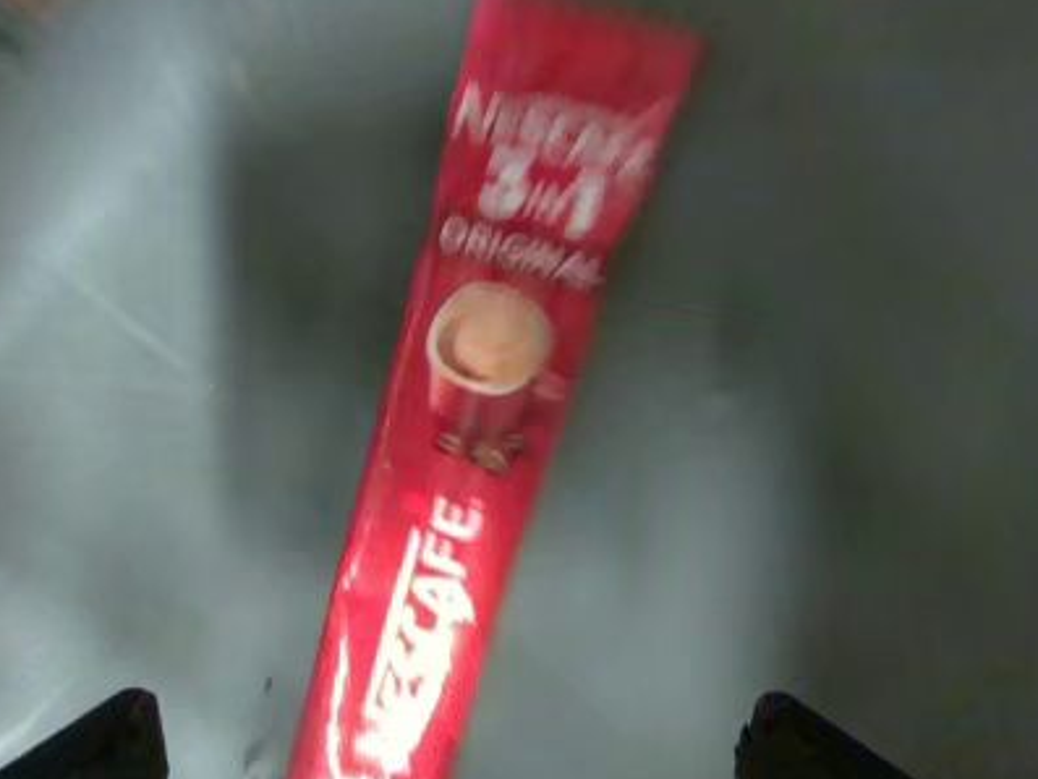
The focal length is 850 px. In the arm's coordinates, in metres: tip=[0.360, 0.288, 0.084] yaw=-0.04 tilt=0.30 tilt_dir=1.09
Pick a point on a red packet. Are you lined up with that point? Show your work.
Red packet: at (576, 71)
Spot straight below the gripper: (401, 582)
Error right in the image ≈ 0.028 m
Error up in the image ≈ 0.083 m
Image right, in the arm's axes = (cos(yaw), sin(yaw)) = (cos(-0.04), sin(-0.04)) = (0.999, -0.040)
Image up, in the arm's axes = (-sin(yaw), cos(yaw)) = (0.040, 0.999)
Move = error right * image right + error up * image up = 0.028 * (0.999, -0.040) + 0.083 * (0.040, 0.999) = (0.031, 0.082) m
Target = tip + move = (0.360, 0.288) + (0.031, 0.082) = (0.391, 0.370) m
Distance to move = sqrt(0.031^2 + 0.082^2) = 0.088 m
Lined up (within 0.02 m)? 0.088 >= 0.02, so no
